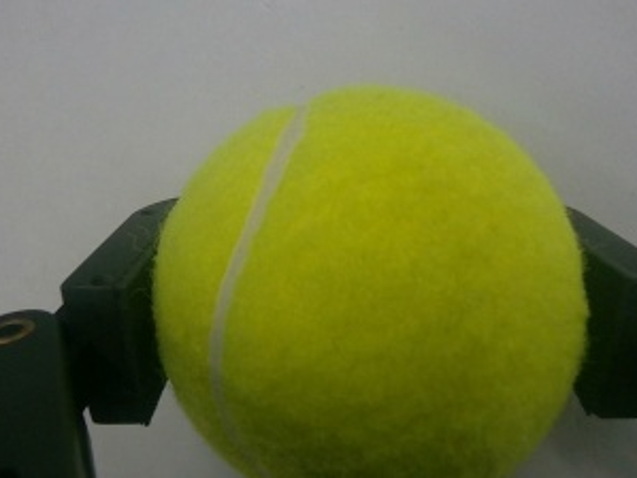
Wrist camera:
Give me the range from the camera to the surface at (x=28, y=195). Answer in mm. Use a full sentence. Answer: The surface at (x=28, y=195) appears at a camera distance of 146 mm.
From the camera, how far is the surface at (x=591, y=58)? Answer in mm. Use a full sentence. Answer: The camera is separated from the surface at (x=591, y=58) by 114 mm.
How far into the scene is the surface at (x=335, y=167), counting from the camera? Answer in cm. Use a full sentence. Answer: The range from the camera to the surface at (x=335, y=167) is 6.3 cm.
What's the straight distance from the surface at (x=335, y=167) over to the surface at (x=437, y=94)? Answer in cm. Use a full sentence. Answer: In the real scene, the surface at (x=335, y=167) and the surface at (x=437, y=94) are separated by 7.0 cm, point to point.
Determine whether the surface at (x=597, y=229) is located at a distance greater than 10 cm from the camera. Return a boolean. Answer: False
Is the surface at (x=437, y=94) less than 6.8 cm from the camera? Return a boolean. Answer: False
